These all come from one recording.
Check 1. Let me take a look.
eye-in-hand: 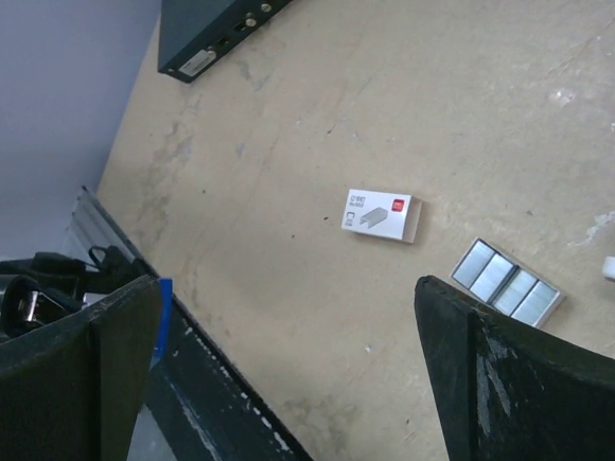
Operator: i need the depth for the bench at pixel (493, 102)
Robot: 11.6 inches.
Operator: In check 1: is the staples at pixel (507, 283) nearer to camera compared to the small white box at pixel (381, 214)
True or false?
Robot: True.
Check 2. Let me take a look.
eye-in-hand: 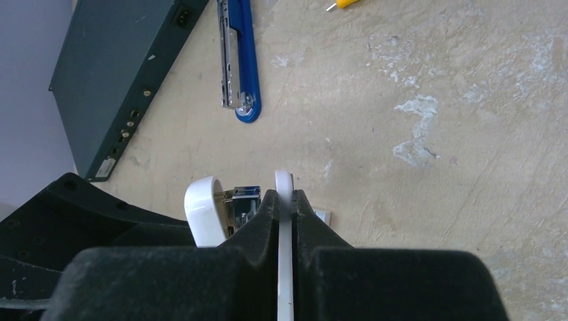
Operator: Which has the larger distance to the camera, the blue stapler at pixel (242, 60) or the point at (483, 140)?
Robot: The blue stapler at pixel (242, 60).
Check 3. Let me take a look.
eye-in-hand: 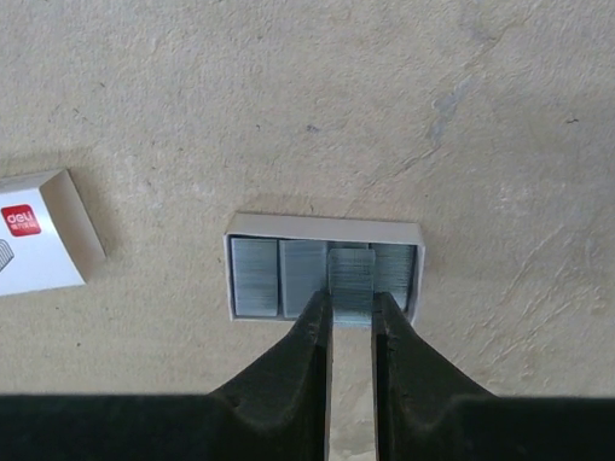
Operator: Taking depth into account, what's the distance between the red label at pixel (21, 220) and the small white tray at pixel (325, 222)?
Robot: 3.2 inches.
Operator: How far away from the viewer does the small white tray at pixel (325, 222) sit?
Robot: 6.0 inches.
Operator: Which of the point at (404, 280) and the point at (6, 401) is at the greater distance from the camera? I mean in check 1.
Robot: The point at (404, 280).
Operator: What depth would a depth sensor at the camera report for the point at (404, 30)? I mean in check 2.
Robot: 9.7 inches.
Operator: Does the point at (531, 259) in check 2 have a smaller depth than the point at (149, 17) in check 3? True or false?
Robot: False.
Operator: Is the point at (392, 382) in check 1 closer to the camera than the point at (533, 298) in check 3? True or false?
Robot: False.
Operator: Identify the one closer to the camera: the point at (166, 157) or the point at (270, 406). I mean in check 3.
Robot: The point at (270, 406).
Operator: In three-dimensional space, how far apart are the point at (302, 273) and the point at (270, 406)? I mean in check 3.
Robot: 3.1 inches.
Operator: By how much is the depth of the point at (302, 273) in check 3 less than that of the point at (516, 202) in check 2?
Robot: 2.1 inches.
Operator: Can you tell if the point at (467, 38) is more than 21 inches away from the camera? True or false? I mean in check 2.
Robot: False.
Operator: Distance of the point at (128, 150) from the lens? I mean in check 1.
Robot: 26.6 inches.
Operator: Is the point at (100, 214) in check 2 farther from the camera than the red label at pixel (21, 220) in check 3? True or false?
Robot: True.
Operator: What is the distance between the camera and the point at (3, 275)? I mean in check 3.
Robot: 6.1 inches.
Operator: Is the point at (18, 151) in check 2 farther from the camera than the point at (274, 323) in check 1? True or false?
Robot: True.
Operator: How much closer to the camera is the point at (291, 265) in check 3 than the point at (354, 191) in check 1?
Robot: 7.5 inches.
